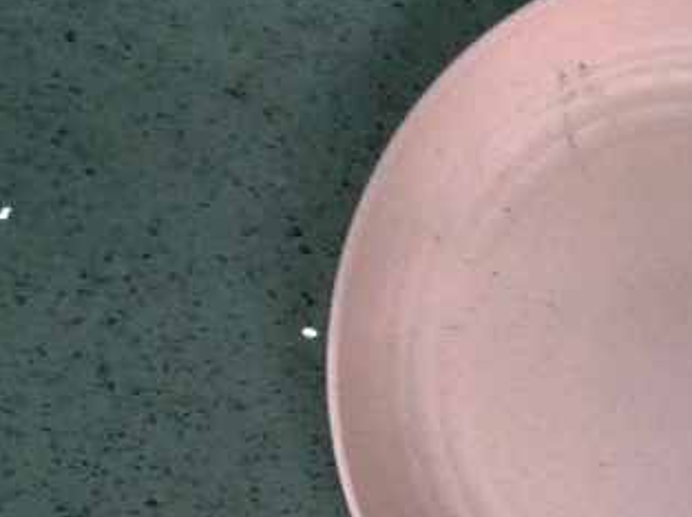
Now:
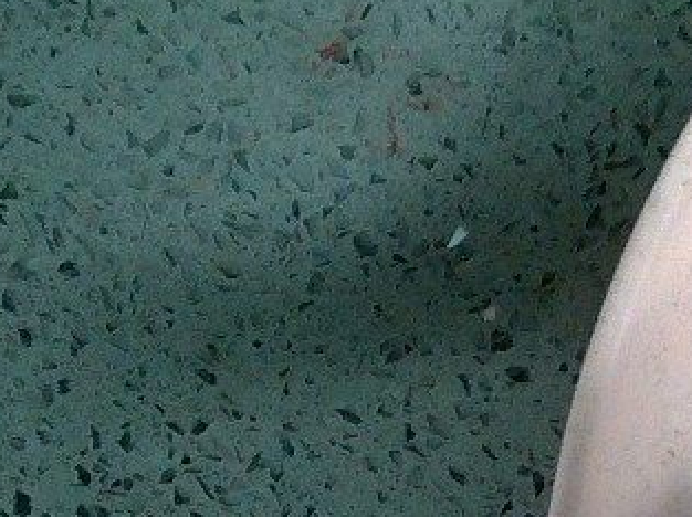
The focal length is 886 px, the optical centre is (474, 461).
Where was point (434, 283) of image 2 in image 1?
[270, 201]
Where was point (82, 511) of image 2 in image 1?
[80, 291]
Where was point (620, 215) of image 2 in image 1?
[358, 181]
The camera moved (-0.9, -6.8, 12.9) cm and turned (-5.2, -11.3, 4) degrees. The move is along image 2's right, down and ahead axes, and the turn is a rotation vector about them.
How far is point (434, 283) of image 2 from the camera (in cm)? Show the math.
In image 1: (270, 201)
Lens distortion: small
With the camera's turn undone = (270, 201) rotated by (5.2, 11.3, -4) degrees = (424, 129)
Disparity in y = 129 - 283 = -154 px
Pixels from centre = 129 - 461 = -332 px
Depth = (focal length * move down - pixels from centre * move ahead) / disparity = (886 * (-6.8) - (-332) * 12.9) / (-154) = (-6024.8 - (-4282.8)) / (-154) = -1742 / (-154) = 11.3 cm
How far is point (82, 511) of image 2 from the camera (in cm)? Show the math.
In image 1: (80, 291)
Lens distortion: small
With the camera's turn undone = (80, 291) rotated by (5.2, 11.3, -4) degrees = (256, 241)
Disparity in y = 241 - 511 = -270 px
Pixels from centre = 241 - 461 = -220 px
Depth = (focal length * move down - pixels from centre * move ahead) / disparity = (886 * (-6.8) - (-220) * 12.9) / (-270) = (-6024.8 - (-2838)) / (-270) = -3186.8 / (-270) = 11.8 cm
